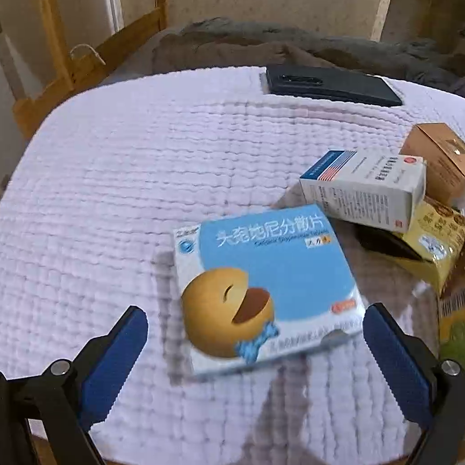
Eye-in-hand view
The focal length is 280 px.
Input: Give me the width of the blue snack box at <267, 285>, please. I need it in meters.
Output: 0.086
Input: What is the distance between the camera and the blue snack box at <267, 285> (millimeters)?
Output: 131
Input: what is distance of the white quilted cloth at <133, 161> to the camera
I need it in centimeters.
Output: 20.6
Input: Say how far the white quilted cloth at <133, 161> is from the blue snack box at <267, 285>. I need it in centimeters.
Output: 15.3
